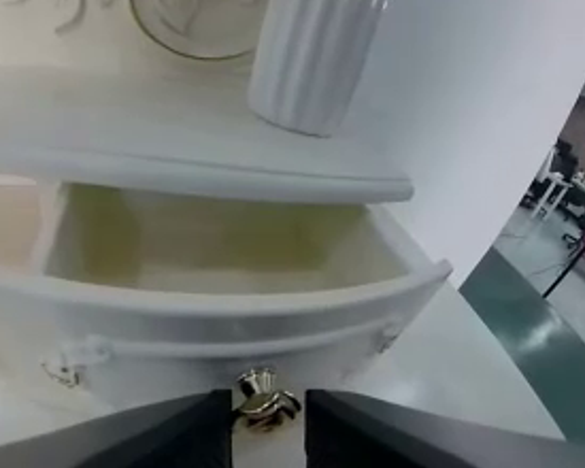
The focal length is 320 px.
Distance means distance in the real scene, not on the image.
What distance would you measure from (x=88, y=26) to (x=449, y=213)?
498mm

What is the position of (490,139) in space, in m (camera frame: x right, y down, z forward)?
(0.278, -0.133, 0.409)

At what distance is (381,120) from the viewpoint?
0.319 meters

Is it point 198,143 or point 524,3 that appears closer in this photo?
point 198,143

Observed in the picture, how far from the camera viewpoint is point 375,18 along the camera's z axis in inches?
5.57

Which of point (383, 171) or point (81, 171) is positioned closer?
point (81, 171)

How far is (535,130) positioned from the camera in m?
0.449

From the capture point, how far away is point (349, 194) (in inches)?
5.57

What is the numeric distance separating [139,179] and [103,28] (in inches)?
5.26

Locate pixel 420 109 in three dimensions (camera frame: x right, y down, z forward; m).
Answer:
(0.139, -0.135, 0.328)

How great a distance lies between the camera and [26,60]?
0.149 metres

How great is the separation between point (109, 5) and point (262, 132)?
0.127 metres

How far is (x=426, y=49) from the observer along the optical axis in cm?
28.5

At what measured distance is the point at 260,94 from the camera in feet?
0.538

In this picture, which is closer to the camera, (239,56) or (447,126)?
(239,56)

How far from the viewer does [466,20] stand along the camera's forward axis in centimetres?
27.8

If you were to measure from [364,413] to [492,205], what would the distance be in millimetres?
565

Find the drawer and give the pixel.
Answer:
[218, 307]

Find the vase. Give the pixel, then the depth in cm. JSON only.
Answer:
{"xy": [318, 24], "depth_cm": 13.7}
